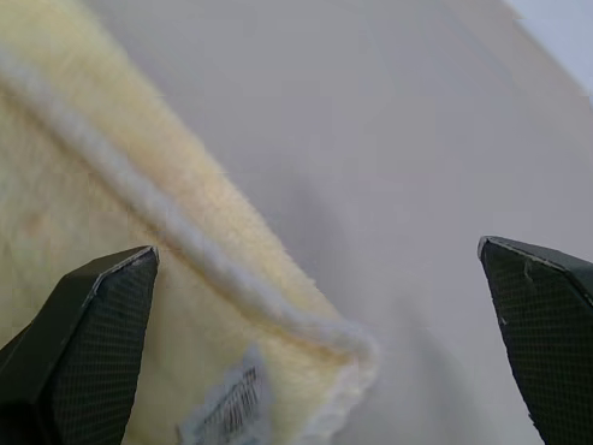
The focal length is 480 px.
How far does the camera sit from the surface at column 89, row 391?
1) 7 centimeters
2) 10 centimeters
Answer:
1) 7 centimeters
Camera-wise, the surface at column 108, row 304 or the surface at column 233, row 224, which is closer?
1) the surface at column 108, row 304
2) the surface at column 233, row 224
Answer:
1) the surface at column 108, row 304
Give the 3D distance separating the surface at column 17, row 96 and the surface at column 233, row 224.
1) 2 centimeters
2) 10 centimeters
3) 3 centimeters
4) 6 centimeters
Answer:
4) 6 centimeters
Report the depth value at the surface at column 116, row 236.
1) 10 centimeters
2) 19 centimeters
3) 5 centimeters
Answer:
1) 10 centimeters
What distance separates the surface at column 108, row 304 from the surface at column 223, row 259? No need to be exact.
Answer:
4 centimeters
